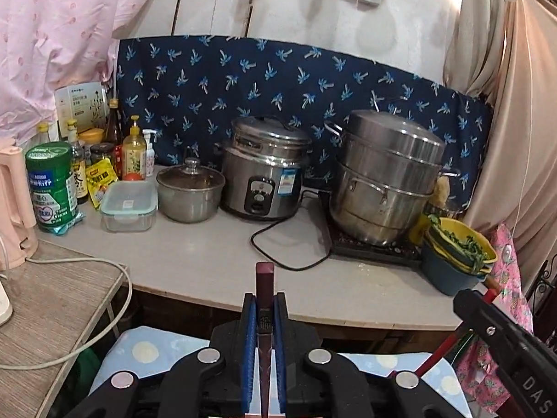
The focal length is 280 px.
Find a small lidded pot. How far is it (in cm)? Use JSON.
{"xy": [190, 191], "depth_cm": 68.8}
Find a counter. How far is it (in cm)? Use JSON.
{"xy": [218, 260], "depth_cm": 62.6}
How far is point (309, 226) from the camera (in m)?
0.84
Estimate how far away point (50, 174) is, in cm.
49.5
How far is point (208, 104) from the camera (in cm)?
91.7
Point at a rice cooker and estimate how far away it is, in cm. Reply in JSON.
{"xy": [264, 173], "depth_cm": 71.7}
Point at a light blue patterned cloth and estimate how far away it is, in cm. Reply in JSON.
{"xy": [144, 357], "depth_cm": 41.5}
